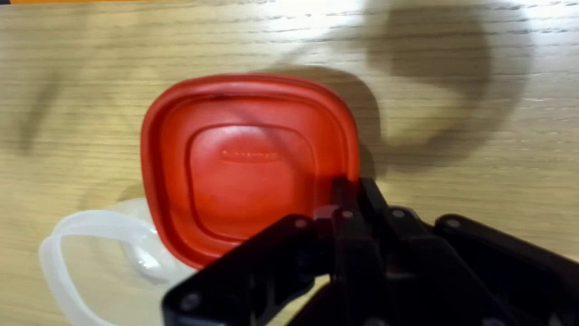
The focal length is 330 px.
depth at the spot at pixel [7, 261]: 0.381 meters
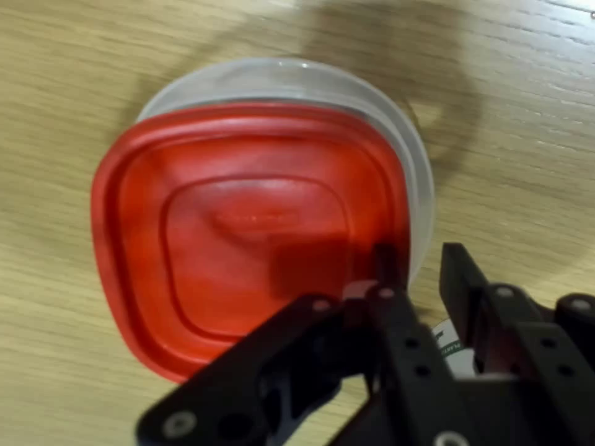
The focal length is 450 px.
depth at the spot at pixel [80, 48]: 0.231 meters
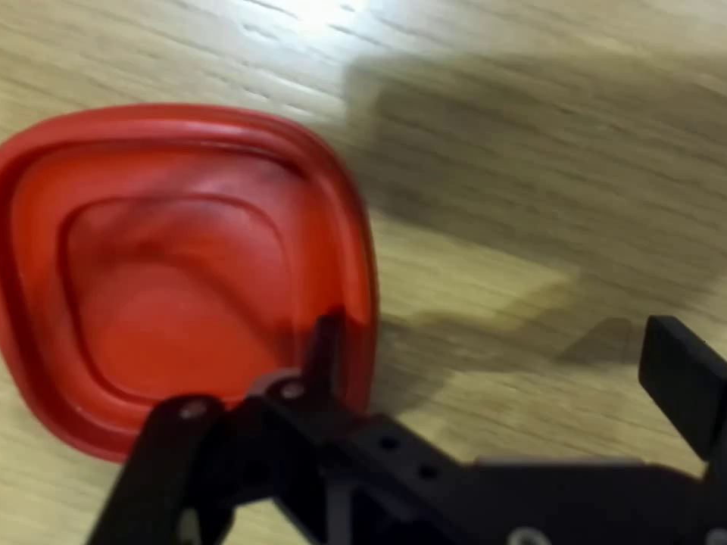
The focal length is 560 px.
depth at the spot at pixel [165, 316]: 0.176 meters
